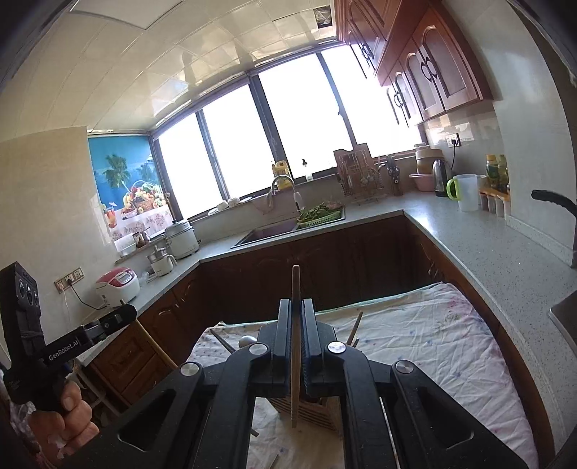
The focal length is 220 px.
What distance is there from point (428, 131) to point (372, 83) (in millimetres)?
607

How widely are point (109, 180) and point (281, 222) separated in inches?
64.96

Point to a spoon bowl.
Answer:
(247,339)

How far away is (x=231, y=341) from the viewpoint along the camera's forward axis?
0.608 m

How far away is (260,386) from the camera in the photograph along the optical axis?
0.211 ft

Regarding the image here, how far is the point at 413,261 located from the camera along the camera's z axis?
1.125 meters

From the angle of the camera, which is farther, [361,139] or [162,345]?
[361,139]

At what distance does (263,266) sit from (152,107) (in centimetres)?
191.1

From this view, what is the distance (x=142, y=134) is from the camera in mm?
1835

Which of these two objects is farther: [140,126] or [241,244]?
[140,126]

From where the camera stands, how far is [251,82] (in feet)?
5.355

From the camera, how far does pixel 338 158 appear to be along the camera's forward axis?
150.7cm

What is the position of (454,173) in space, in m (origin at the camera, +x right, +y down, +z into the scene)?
(1.115, -0.514, 1.173)

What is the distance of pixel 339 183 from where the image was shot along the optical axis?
1.534 metres

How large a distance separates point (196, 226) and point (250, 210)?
0.643 metres

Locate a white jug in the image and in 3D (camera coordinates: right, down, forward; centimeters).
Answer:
(466, 191), at (76.8, -25.1, 73.9)

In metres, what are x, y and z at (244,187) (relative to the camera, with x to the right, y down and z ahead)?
(-0.469, -0.586, 2.060)

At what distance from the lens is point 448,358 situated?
0.311 metres
